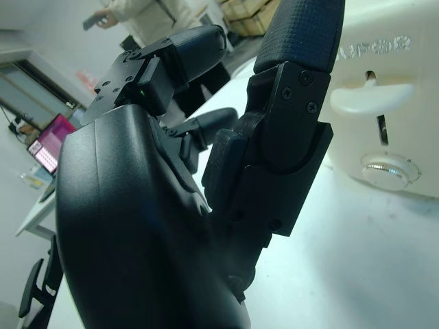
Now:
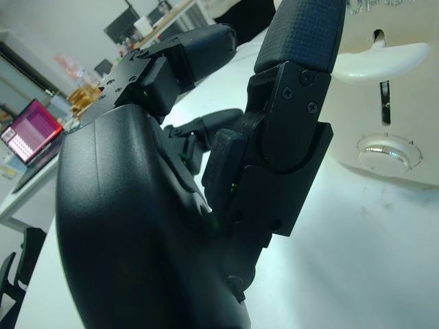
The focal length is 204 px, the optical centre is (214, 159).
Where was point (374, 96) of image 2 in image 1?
[371, 123]
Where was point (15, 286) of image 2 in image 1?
[43, 290]
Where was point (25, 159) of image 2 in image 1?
[50, 170]
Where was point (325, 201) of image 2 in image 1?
[335, 212]
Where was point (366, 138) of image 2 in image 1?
[368, 155]
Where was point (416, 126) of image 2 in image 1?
[411, 147]
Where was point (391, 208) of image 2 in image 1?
[396, 219]
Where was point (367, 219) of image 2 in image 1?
[374, 229]
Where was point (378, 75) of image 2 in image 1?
[368, 111]
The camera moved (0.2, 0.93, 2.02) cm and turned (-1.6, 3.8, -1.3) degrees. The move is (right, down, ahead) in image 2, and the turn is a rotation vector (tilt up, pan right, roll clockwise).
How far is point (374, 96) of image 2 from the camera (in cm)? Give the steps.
Match in image 1: (371, 123)
Lens distortion: small
With the camera's turn undone = (371, 123) rotated by (1.6, -3.8, 1.3) degrees = (352, 122)
Shift in y = 122 - 96 = 26 px
Pixels from centre = 122 - 159 = -37 px
Depth = (focal length * move down - pixels from centre * move ahead) / shift = (204 * 0.93 - (-37) * 2.02) / 26 = (189.72 - (-74.74)) / 26 = 264.46 / 26 = 10.2 cm
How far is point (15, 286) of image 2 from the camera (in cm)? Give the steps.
Match in image 1: (43, 290)
Lens distortion: too large to triangulate
Depth ≈ 62.0 cm
